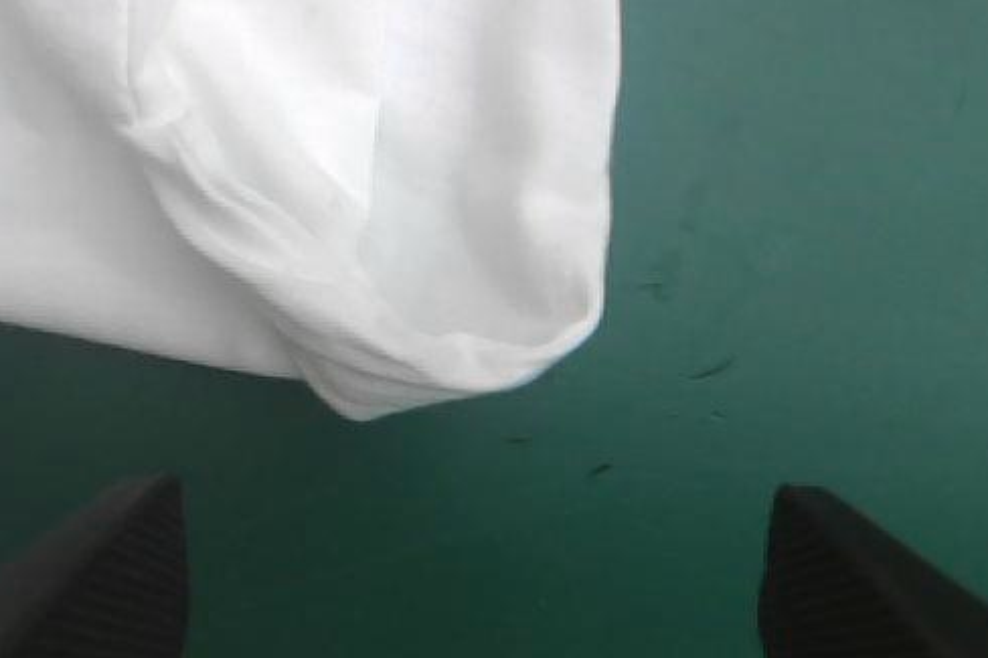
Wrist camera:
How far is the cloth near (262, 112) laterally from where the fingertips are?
Left 0.036 m

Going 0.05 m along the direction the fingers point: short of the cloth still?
Yes

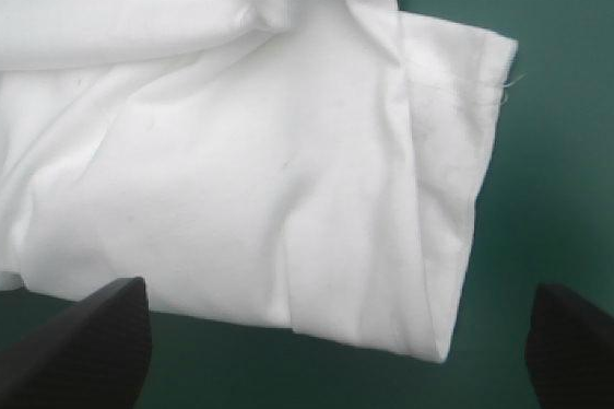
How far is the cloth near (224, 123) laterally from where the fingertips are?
Left 0.044 m

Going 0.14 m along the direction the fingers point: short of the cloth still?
No

